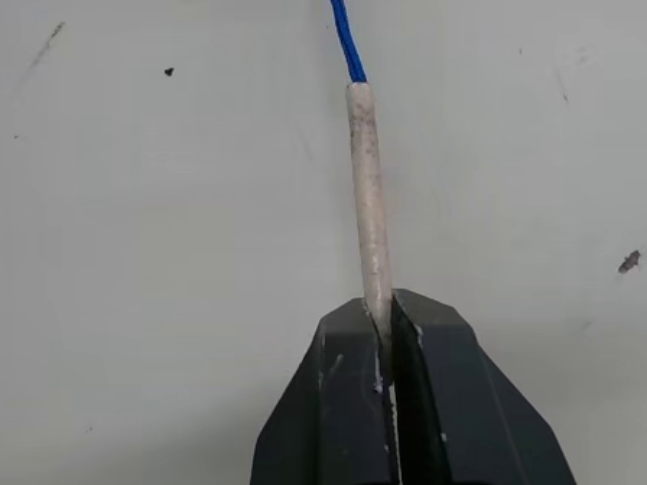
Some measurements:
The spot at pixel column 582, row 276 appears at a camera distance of 12 centimetres.
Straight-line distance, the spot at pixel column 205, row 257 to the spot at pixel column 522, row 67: 9 centimetres.
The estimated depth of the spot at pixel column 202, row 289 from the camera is 12 centimetres.
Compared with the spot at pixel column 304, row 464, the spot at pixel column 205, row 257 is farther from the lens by 6 centimetres.
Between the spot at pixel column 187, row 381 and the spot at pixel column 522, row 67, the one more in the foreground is the spot at pixel column 187, row 381.
